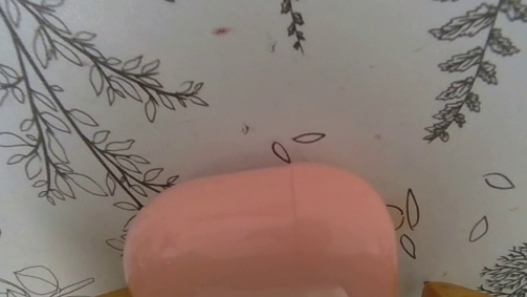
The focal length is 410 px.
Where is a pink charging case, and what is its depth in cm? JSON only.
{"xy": [265, 250], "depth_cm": 6.4}
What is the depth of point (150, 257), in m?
0.066
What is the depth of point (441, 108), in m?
0.067
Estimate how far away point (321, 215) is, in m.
0.064
